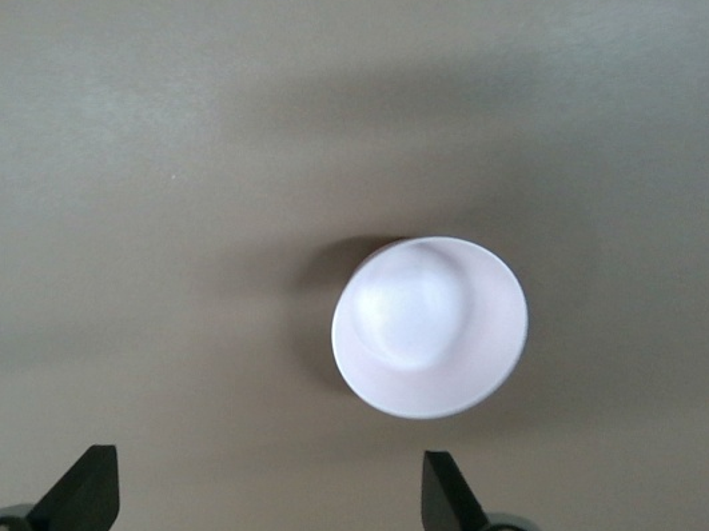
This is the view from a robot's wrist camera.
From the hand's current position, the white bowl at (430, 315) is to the right.
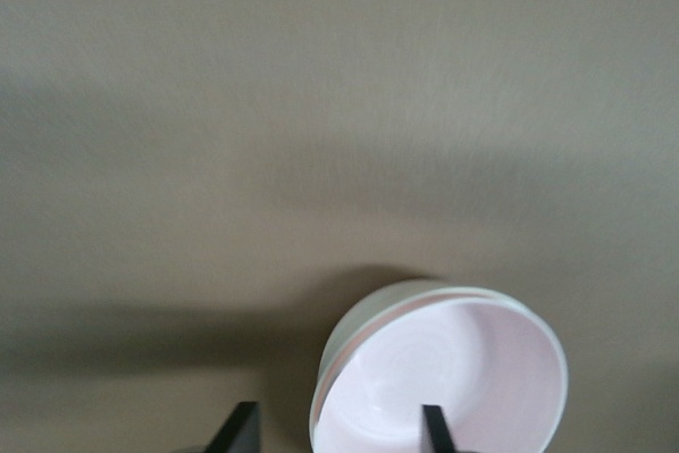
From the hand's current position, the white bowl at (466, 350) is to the right.
